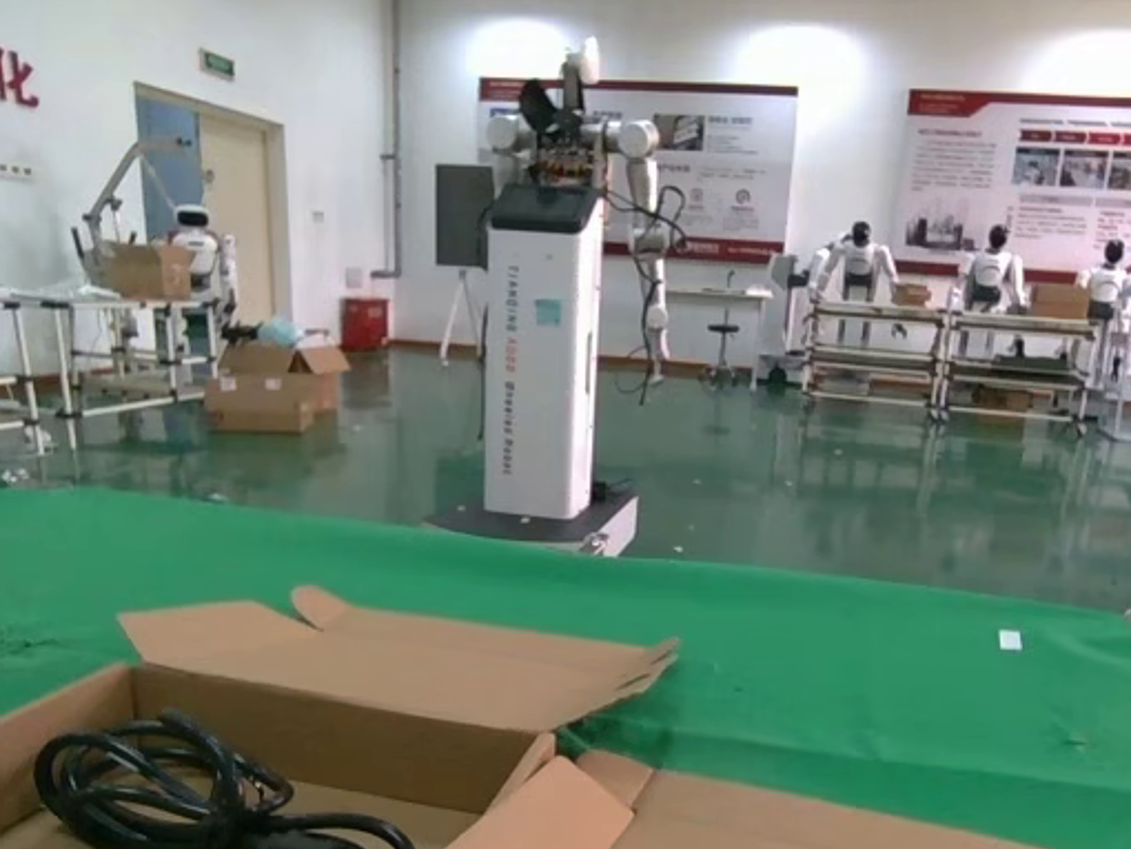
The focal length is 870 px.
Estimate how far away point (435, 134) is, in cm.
679.3
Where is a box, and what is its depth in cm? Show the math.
Pixel: (143, 271)
Endpoints: (145, 300), (148, 245)
Size in the image = √((148 − 145)² + (300 − 245)²) = 55 px
Physical size ≈ 29.8 cm
Distance from the camera = focal length × physical size ÷ size in the image = 870 × 29.8 ÷ 55 = 471.4 cm
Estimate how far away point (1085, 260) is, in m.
6.130
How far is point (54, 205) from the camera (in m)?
4.848
